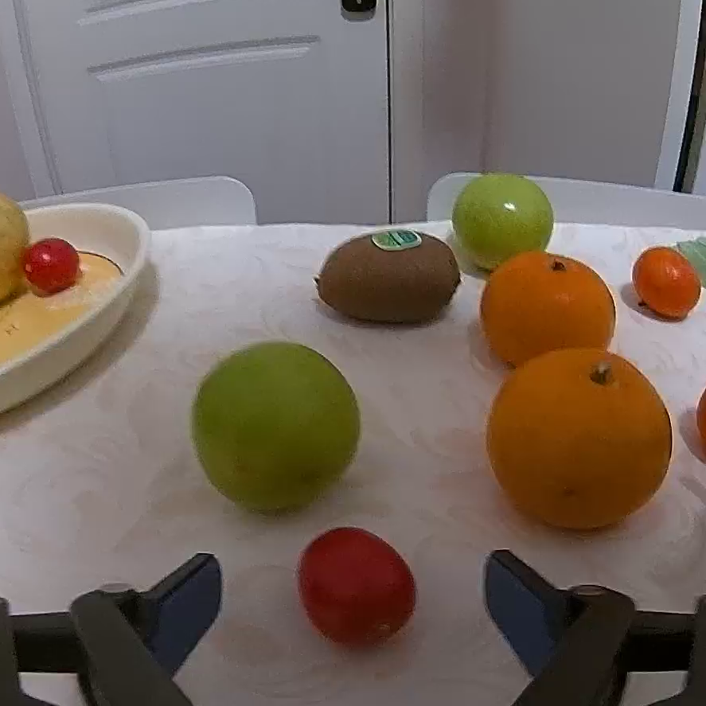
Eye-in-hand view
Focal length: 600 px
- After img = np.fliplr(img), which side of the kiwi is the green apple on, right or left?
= right
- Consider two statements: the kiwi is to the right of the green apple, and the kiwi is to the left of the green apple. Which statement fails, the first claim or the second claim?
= the second claim
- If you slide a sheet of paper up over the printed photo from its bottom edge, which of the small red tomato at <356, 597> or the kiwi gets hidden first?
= the small red tomato
